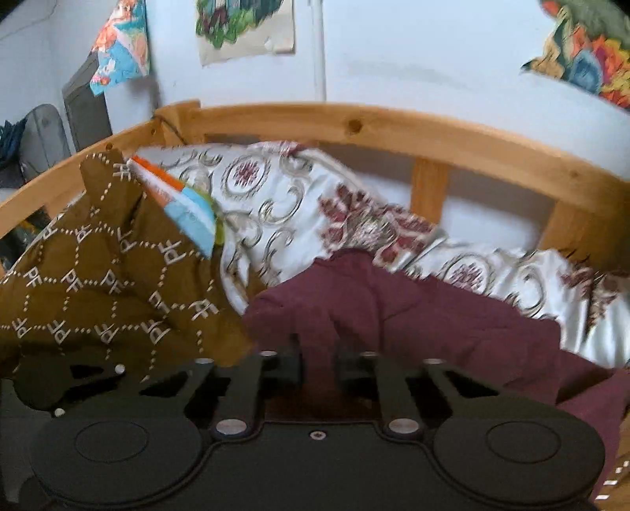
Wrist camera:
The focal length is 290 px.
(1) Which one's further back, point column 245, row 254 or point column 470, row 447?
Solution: Of point column 245, row 254 and point column 470, row 447, the more remote from the camera is point column 245, row 254.
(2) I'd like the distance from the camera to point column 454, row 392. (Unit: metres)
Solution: The photo places point column 454, row 392 at a depth of 0.068 meters.
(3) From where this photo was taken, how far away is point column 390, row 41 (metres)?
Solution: From the viewpoint of this photo, point column 390, row 41 is 0.311 meters away.
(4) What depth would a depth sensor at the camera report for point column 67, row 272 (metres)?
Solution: The distance from the camera to point column 67, row 272 comes out to 0.292 meters.
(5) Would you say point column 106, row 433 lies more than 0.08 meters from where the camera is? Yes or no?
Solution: No
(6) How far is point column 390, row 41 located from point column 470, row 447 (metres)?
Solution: The real-world distance between point column 390, row 41 and point column 470, row 447 is approximately 0.453 meters.
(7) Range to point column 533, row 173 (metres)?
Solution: The depth of point column 533, row 173 is 0.256 meters.
